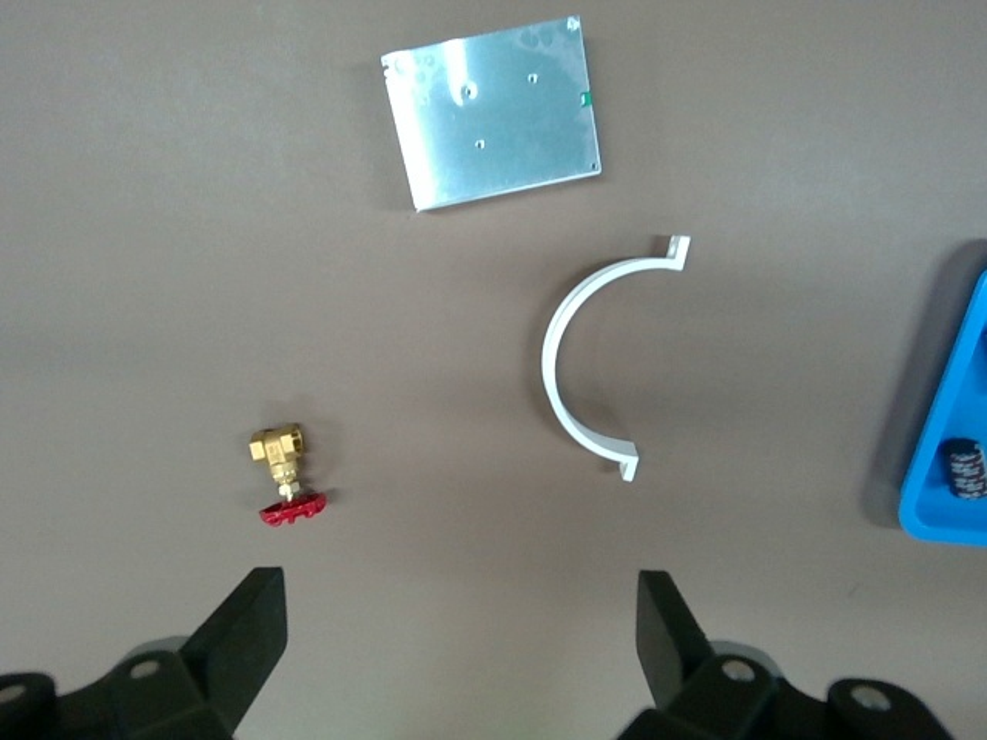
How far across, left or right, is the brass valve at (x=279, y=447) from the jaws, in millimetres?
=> Left by 161 mm.
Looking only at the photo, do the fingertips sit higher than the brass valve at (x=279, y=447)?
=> No.
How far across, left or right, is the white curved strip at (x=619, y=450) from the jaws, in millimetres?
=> Right by 108 mm.
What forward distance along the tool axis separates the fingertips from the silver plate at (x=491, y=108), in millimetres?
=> 247 mm.
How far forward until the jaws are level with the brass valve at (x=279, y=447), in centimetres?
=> 30.1 cm.
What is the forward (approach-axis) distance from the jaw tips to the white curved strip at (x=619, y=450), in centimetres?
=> 32.2 cm.
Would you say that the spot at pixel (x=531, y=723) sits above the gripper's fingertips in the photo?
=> No.
